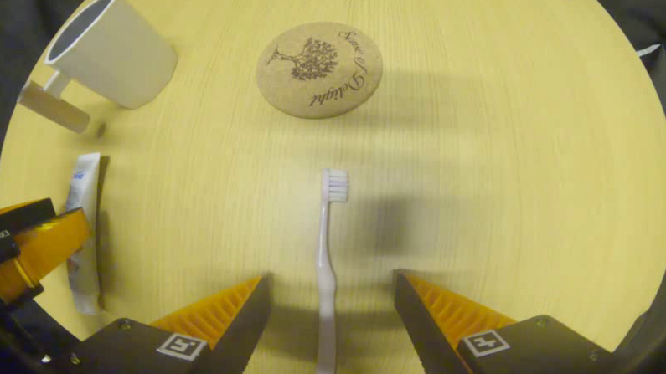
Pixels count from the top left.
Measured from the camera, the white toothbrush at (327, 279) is 143 mm away.
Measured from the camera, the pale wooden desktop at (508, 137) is 150 mm away.
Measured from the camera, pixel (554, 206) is 142 mm away.
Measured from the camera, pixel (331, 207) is 152 mm away.
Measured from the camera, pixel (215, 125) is 161 mm away.
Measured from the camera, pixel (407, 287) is 129 mm away.
